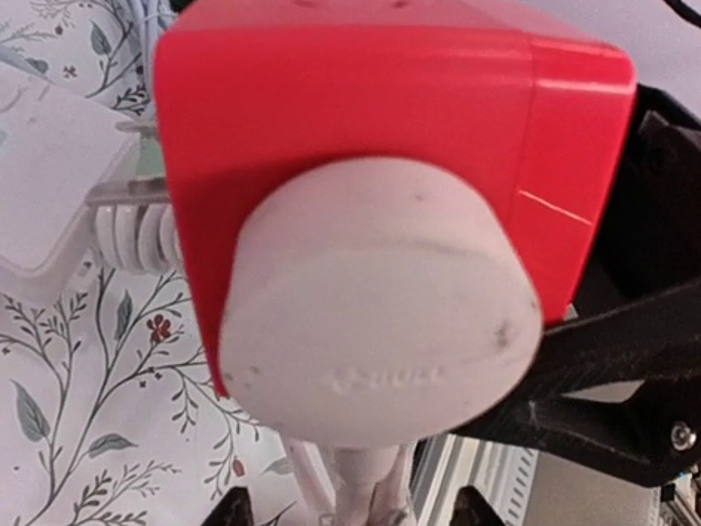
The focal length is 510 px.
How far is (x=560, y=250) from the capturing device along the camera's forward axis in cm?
6.7

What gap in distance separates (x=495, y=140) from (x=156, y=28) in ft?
1.041

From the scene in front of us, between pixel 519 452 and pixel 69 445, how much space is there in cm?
38.0

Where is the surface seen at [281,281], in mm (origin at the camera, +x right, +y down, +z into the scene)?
(-6, 2, 46)

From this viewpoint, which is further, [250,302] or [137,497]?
[137,497]

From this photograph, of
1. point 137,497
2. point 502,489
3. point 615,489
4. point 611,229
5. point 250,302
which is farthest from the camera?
point 615,489

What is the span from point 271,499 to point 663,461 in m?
0.236

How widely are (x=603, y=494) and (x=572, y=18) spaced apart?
0.607 meters

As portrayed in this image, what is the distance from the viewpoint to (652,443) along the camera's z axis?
0.313ft

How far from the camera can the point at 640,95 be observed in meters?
0.135

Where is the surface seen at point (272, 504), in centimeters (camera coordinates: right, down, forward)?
(-4.6, 14.3, 27.5)

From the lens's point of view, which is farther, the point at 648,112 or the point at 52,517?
the point at 52,517

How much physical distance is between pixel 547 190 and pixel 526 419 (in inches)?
1.77

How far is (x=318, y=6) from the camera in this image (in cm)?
6.1

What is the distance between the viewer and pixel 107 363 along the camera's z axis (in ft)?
0.803

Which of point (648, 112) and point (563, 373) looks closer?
point (563, 373)

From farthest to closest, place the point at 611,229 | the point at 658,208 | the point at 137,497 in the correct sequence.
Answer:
1. the point at 137,497
2. the point at 611,229
3. the point at 658,208

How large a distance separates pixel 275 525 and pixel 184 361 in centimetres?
11.1

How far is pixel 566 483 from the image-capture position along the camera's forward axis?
1.553 ft

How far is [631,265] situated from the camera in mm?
131

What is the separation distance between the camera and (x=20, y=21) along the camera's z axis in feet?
0.867

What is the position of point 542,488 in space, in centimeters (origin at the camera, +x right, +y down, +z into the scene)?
(19.0, 22.3, 44.4)

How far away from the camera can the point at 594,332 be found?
2.94 inches
